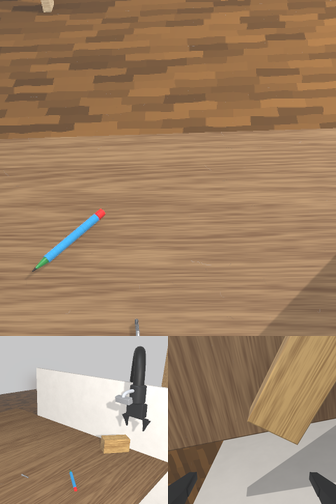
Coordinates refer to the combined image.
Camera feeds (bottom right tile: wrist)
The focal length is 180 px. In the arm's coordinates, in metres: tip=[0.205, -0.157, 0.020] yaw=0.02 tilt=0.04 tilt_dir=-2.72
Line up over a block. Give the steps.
Block: at (300, 383)
Going straight down, the gripper lands at: (256, 428)
Error right in the picture ≈ 0.038 m
Error up in the picture ≈ 0.062 m
Picture right, in the arm's axes = (cos(yaw), sin(yaw)) = (cos(0.02), sin(0.02)) = (1.000, 0.020)
Picture up, in the arm's axes = (-sin(yaw), cos(yaw)) = (-0.020, 1.000)
Move = error right · picture right + error up · picture up = 0.038 · (1.000, 0.020) + 0.062 · (-0.020, 1.000) = (0.037, 0.063) m
New position = tip + move = (0.205, -0.157) + (0.037, 0.063) = (0.242, -0.094) m
Distance to move = √(0.037² + 0.063²) = 0.073 m
Already lined up (within 0.02 m)? 0.073 ≥ 0.02, so no
